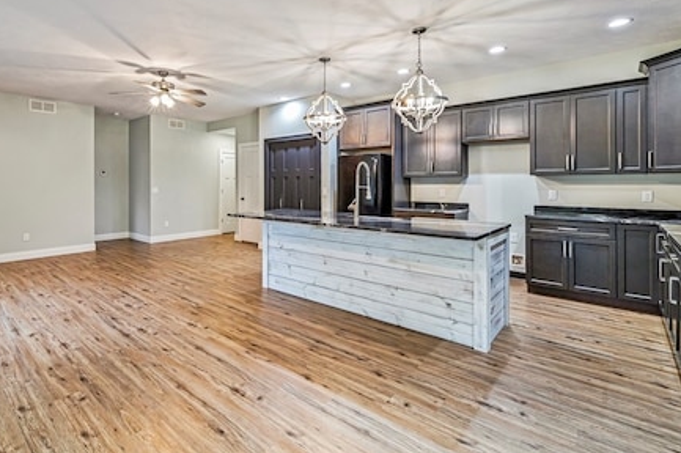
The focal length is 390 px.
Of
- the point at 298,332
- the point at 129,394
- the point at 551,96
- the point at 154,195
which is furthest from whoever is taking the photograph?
the point at 154,195

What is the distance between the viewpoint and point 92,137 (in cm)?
650

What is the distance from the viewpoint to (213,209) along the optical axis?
8.95 meters

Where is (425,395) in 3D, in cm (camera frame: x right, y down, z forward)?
(48, 101, 259)

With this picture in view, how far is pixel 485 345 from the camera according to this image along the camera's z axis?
325 centimetres

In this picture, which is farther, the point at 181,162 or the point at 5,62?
the point at 181,162

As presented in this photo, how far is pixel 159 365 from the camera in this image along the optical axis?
2.71 m

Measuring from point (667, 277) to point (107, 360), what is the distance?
14.5 feet

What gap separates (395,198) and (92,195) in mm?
5588

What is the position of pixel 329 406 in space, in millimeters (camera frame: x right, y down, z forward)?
(-92, 1035, 2396)

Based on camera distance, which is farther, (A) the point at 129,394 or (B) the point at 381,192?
(B) the point at 381,192

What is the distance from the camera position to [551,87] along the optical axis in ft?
16.8

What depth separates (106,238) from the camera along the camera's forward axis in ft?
26.0

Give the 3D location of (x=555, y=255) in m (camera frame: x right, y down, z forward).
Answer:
(2.30, 0.27, 4.72)

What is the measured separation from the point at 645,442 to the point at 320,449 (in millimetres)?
1641

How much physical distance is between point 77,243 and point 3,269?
58.9 inches

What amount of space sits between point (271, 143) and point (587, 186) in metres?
4.94

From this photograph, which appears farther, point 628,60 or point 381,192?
point 381,192

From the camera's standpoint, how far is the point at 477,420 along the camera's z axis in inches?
93.8

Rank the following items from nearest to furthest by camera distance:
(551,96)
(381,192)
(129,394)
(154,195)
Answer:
1. (129,394)
2. (551,96)
3. (381,192)
4. (154,195)

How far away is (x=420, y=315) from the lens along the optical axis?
3527 millimetres

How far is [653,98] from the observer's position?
438 centimetres

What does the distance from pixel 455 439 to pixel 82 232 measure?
23.1 ft
